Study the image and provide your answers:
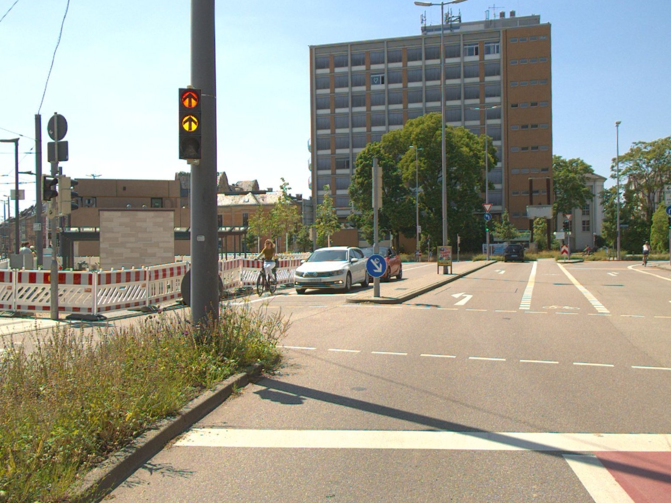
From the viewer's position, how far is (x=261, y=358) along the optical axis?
8.64 meters

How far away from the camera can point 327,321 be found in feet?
47.1

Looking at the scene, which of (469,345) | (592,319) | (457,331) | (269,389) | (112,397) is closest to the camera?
(112,397)

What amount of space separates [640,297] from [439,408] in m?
16.5

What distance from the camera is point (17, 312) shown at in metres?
16.7

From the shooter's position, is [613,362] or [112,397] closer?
[112,397]

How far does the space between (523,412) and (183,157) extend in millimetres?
4639

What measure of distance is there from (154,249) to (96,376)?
2173 centimetres

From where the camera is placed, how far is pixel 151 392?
5719 mm

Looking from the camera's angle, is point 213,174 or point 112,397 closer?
point 112,397

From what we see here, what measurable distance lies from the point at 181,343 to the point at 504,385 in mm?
3721

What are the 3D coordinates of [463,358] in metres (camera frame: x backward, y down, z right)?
(-9.69, 1.41, 1.77)

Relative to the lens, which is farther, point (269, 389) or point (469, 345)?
point (469, 345)

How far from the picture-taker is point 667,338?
1195 cm

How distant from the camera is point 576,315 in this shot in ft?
50.8

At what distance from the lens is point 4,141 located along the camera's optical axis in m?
20.9

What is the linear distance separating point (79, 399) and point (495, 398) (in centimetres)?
418

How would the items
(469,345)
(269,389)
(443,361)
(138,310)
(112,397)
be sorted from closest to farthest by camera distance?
(112,397)
(269,389)
(443,361)
(469,345)
(138,310)

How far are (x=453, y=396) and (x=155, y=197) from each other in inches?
2312

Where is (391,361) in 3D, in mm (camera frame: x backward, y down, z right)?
(-9396, 1408, 745)

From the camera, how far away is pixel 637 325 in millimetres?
13830

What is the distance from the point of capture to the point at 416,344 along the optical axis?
36.0ft

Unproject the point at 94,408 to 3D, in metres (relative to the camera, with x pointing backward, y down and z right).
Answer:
(-4.96, 1.06, -1.72)
